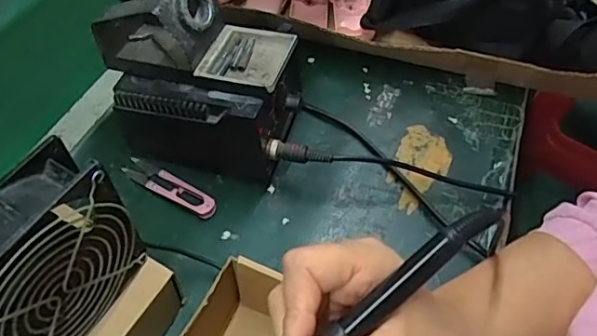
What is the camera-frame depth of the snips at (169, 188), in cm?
48.2
